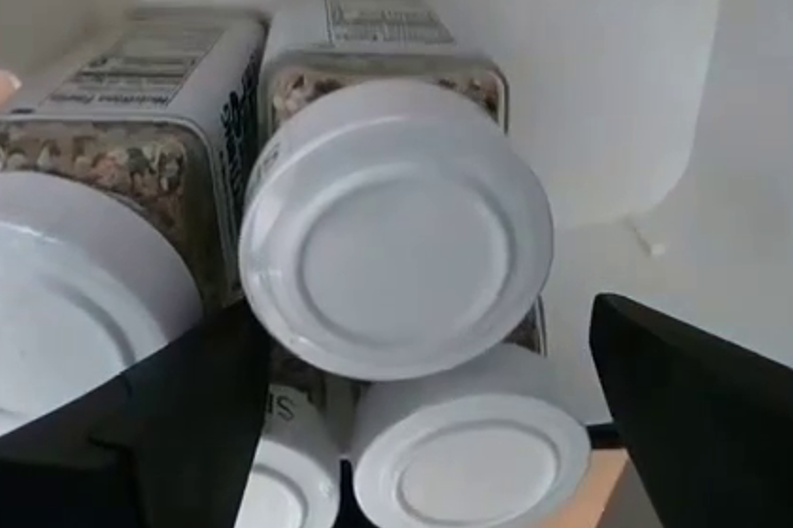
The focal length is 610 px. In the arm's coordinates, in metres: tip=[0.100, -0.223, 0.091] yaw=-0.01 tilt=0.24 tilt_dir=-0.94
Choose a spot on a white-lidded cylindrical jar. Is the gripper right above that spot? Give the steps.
White-lidded cylindrical jar: at (471, 445)
Going straight down, the gripper lands at: (426, 326)
Error right in the image ~ 0.006 m
Error up in the image ~ -0.017 m
Image right, in the arm's axes = (cos(yaw), sin(yaw)) = (cos(-0.01), sin(-0.01)) = (1.000, -0.010)
Image up, in the arm's axes = (-sin(yaw), cos(yaw)) = (0.010, 1.000)
Move = error right * image right + error up * image up = 0.006 * (1.000, -0.010) + (-0.017) * (0.010, 1.000) = (0.006, -0.017) m
New position = tip + move = (0.100, -0.223) + (0.006, -0.017) = (0.106, -0.240) m
Distance to move = sqrt(0.006**2 + (-0.017)**2) = 0.018 m
Lined up (within 0.02 m)? 0.018 < 0.02, so yes
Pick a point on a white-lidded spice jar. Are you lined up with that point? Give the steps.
White-lidded spice jar: at (395, 244)
Going straight down, the gripper lands at: (426, 326)
Error right in the image ~ -0.008 m
Error up in the image ~ 0.026 m
Image right, in the arm's axes = (cos(yaw), sin(yaw)) = (cos(-0.01), sin(-0.01)) = (1.000, -0.010)
Image up, in the arm's axes = (-sin(yaw), cos(yaw)) = (0.010, 1.000)
Move = error right * image right + error up * image up = -0.008 * (1.000, -0.010) + 0.026 * (0.010, 1.000) = (-0.008, 0.026) m
New position = tip + move = (0.100, -0.223) + (-0.008, 0.026) = (0.092, -0.197) m
Distance to move = sqrt((-0.008)**2 + 0.026**2) = 0.027 m
Lined up (within 0.02 m)? 0.027 >= 0.02, so no
